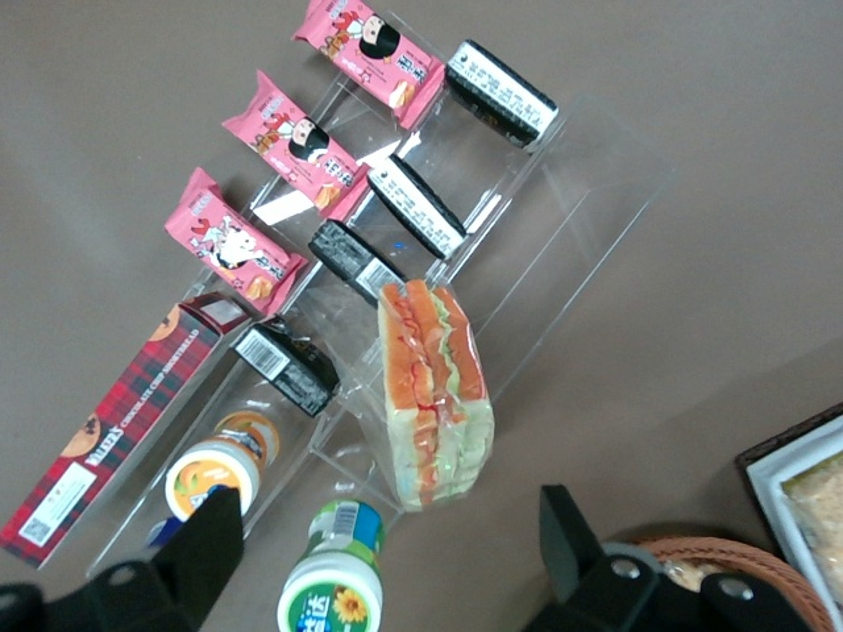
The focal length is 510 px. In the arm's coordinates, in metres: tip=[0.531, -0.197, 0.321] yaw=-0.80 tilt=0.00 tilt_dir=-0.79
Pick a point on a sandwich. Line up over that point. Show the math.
Sandwich: at (440, 420)
Where the gripper would land: (405, 415)
Gap right in the image ≈ 0.016 m
Gap up in the image ≈ -0.003 m
Image right, in the arm's axes = (cos(yaw), sin(yaw)) = (cos(-0.80), sin(-0.80)) = (0.697, -0.717)
Image up, in the arm's axes = (-sin(yaw), cos(yaw)) = (0.717, 0.697)
Move = gap right * image right + gap up * image up = 0.016 * (0.697, -0.717) + (-0.003) * (0.717, 0.697) = (0.009, -0.014) m
Goal = tip + move = (0.531, -0.197) + (0.009, -0.014) = (0.540, -0.211) m
Distance to move = sqrt(0.009^2 + (-0.014)^2) = 0.017 m
Already lined up (within 0.02 m)? 0.017 < 0.02, so yes
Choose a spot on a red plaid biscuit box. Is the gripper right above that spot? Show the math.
Red plaid biscuit box: at (194, 328)
Where the gripper would land: (405, 415)
Gap right in the image ≈ -0.157 m
Gap up in the image ≈ 0.021 m
Image right, in the arm's axes = (cos(yaw), sin(yaw)) = (cos(-0.80), sin(-0.80)) = (0.697, -0.717)
Image up, in the arm's axes = (-sin(yaw), cos(yaw)) = (0.717, 0.697)
Move = gap right * image right + gap up * image up = -0.157 * (0.697, -0.717) + 0.021 * (0.717, 0.697) = (-0.094, 0.127) m
Goal = tip + move = (0.531, -0.197) + (-0.094, 0.127) = (0.437, -0.070) m
Distance to move = sqrt((-0.094)^2 + 0.127^2) = 0.158 m
Lined up (within 0.02 m)? 0.158 >= 0.02, so no
